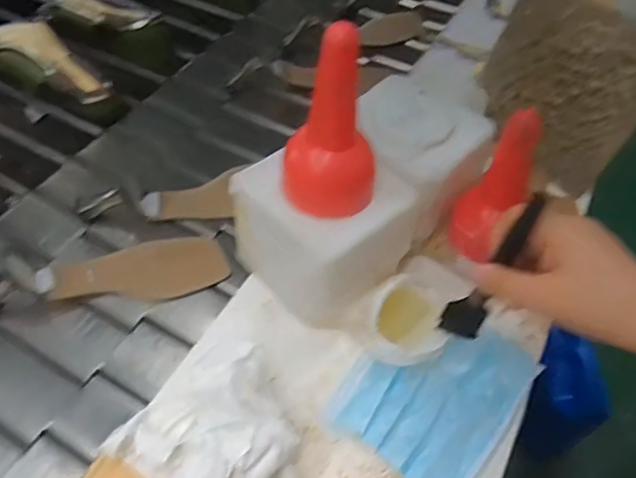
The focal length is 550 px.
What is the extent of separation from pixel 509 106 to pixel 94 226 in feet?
1.555

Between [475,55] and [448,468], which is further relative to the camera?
[475,55]

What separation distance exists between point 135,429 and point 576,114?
1.625 ft

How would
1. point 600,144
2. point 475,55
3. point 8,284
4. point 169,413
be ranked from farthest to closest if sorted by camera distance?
point 475,55, point 600,144, point 8,284, point 169,413

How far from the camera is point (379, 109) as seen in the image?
1.542 ft

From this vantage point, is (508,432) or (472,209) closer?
(508,432)

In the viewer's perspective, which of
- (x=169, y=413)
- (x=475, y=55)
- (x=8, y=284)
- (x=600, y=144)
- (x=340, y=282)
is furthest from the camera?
(x=475, y=55)

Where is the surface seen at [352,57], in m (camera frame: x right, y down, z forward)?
(0.021, -0.112, 0.342)

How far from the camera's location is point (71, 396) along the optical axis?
49.0cm

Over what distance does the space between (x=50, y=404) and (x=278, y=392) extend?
0.213 m

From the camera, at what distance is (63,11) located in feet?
2.539

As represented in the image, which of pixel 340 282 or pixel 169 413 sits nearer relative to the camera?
pixel 169 413

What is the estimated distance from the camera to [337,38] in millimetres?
334

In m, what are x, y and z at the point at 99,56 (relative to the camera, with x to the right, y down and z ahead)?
(-0.310, -0.258, 0.781)

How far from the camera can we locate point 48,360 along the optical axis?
51.1cm

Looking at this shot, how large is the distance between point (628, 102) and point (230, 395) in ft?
1.475

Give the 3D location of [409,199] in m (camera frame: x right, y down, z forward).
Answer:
(0.071, -0.031, 0.427)

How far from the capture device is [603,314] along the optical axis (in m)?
0.340

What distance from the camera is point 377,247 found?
435mm

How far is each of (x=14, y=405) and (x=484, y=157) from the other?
463 millimetres

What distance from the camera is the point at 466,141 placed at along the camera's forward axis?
1.520ft

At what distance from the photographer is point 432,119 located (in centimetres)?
47.1

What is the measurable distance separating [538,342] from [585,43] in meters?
0.292
